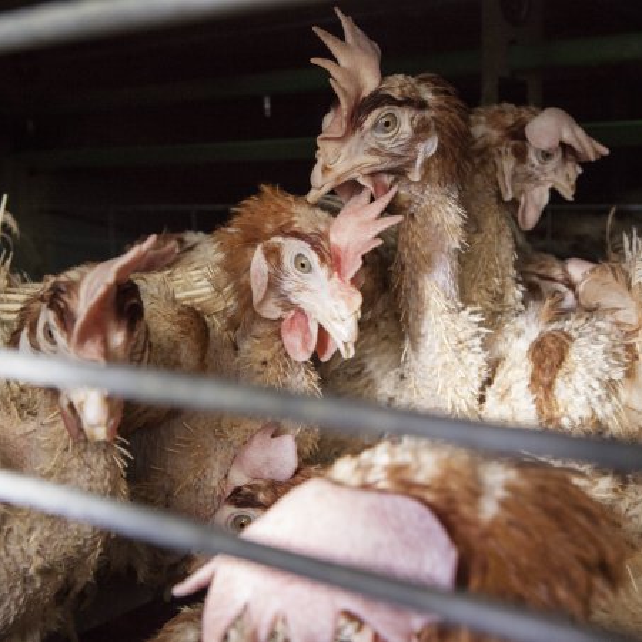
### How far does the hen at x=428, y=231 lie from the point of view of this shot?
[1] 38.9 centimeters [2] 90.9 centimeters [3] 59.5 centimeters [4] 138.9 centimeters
[3] 59.5 centimeters

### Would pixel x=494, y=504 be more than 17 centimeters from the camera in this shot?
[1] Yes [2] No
[1] Yes

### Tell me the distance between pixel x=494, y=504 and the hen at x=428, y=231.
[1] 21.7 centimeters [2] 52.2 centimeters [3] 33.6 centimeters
[1] 21.7 centimeters

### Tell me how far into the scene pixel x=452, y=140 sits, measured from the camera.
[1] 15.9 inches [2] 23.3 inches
[2] 23.3 inches

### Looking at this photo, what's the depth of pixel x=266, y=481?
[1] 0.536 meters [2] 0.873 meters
[1] 0.536 meters

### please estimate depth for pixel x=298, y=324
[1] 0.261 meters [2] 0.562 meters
[2] 0.562 meters

